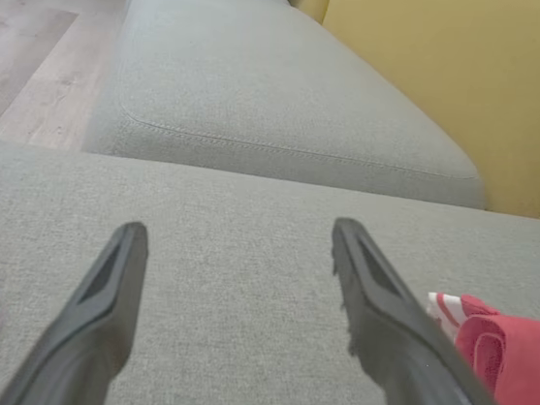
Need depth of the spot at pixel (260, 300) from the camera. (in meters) about 0.272 meters
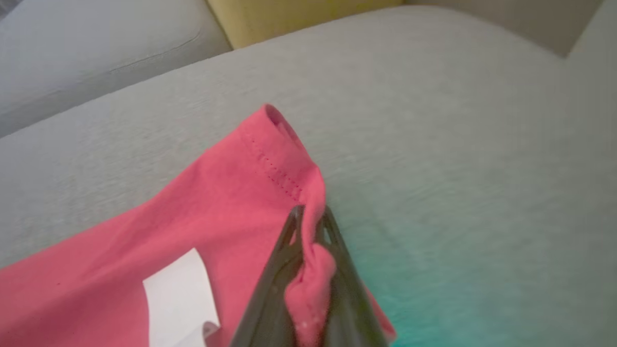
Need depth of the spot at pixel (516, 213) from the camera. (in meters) about 0.119 meters
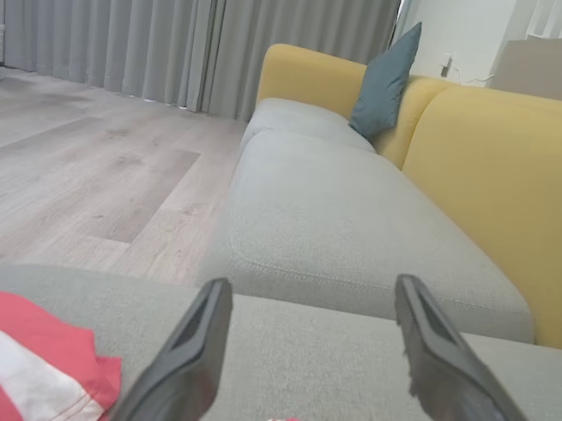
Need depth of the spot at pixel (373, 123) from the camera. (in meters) about 1.894 meters
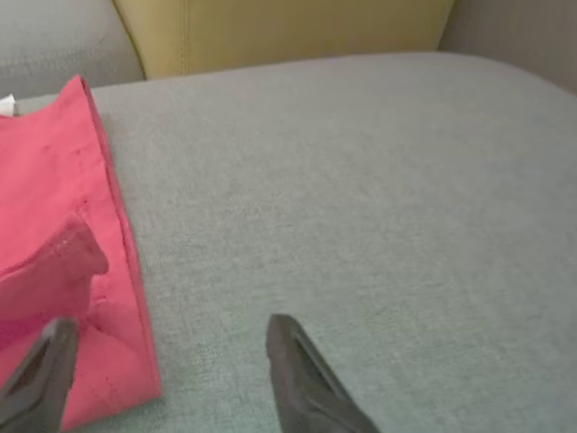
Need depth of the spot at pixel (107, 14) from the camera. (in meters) about 0.552 meters
